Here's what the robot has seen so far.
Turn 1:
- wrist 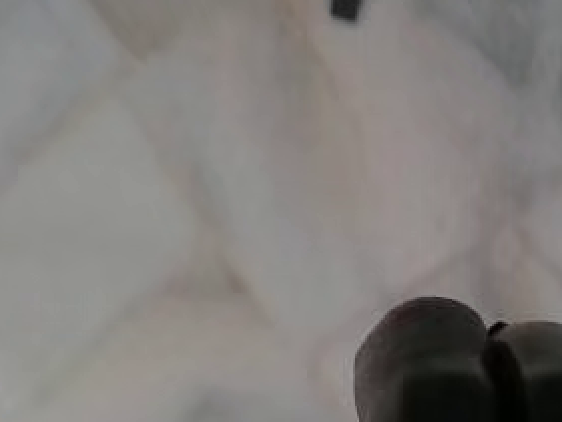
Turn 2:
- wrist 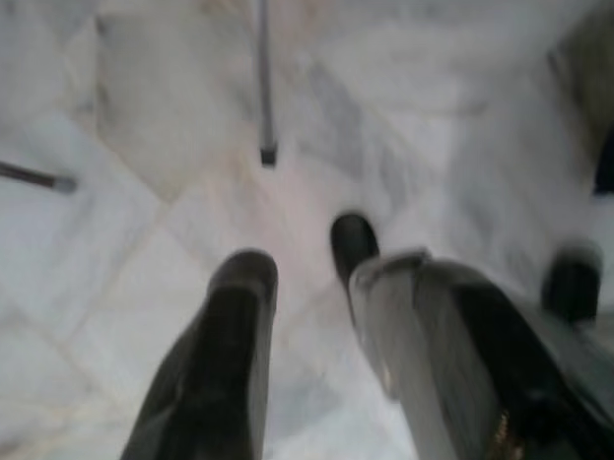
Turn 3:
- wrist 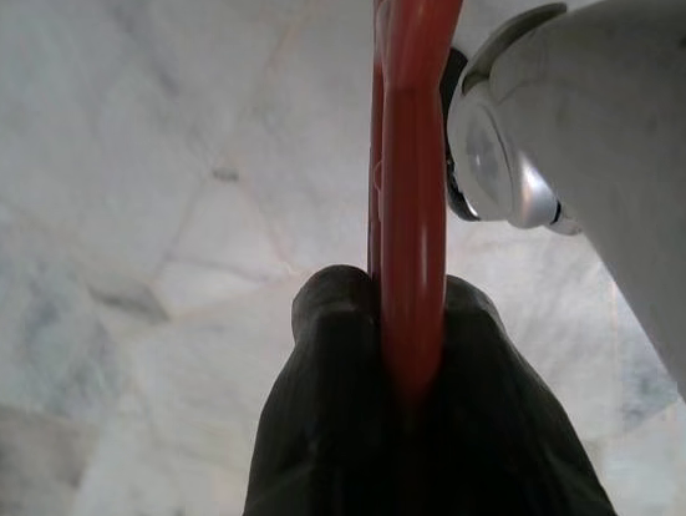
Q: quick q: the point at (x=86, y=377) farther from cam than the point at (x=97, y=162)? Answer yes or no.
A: yes
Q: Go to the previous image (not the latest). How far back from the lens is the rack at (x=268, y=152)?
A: roughly 62.7 centimeters
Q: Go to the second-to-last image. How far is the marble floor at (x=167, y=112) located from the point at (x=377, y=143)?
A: roughly 34.9 centimeters
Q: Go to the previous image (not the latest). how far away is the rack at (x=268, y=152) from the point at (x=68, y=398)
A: roughly 52.1 centimeters
